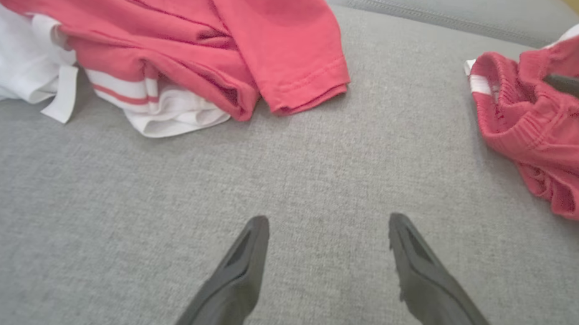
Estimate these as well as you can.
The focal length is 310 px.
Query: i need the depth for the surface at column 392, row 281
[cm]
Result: 13.2
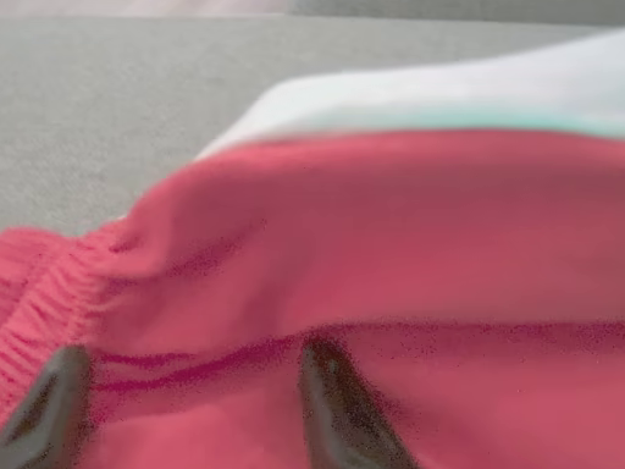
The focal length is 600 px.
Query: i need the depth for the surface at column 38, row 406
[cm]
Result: 8.2
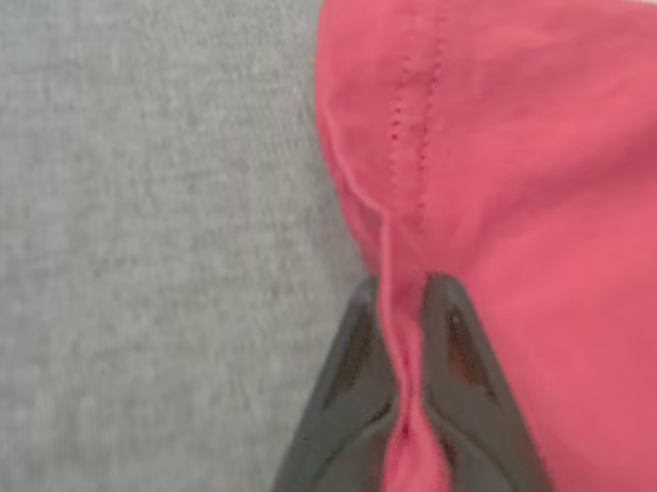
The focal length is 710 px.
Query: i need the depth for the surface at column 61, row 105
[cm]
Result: 12.4
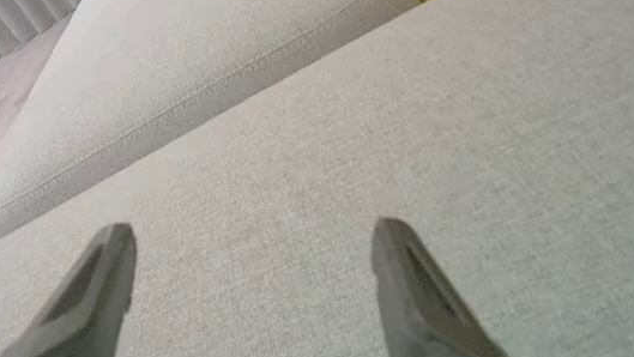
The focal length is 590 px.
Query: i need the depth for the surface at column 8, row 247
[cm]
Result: 41.5
